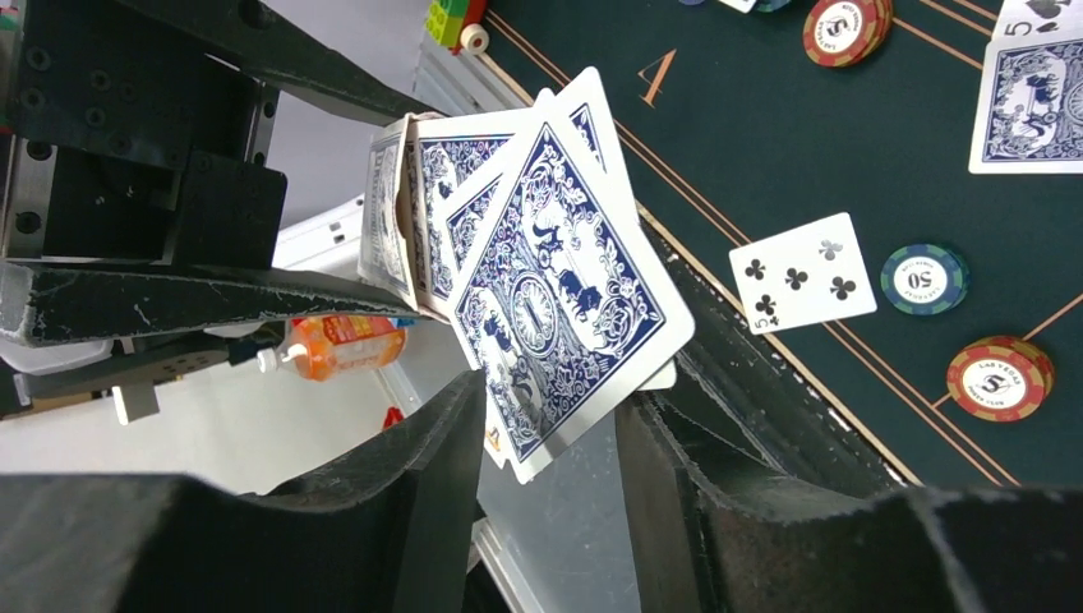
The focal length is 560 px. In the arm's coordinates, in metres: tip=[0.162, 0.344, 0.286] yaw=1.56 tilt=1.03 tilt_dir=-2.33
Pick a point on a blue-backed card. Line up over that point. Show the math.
Blue-backed card: pixel (1028, 118)
Going straight down, the gripper lands at: (544, 412)
Error right in the picture ≈ 0.042 m
Error up in the picture ≈ 0.095 m
Picture right, in the arm's axes = (cos(yaw), sin(yaw)) = (cos(1.56), sin(1.56)) = (0.011, 1.000)
Picture up, in the arm's axes = (-sin(yaw), cos(yaw)) = (-1.000, 0.011)
Move = error right × picture right + error up × picture up = 0.042 × (0.011, 1.000) + 0.095 × (-1.000, 0.011) = (-0.095, 0.043) m
Target = tip + move = (0.162, 0.344) + (-0.095, 0.043) = (0.067, 0.387) m
Length of the move = √((-0.095)² + 0.043²) = 0.104 m
Lined up already (within 0.02 m)? 0.104 ≥ 0.02, so no
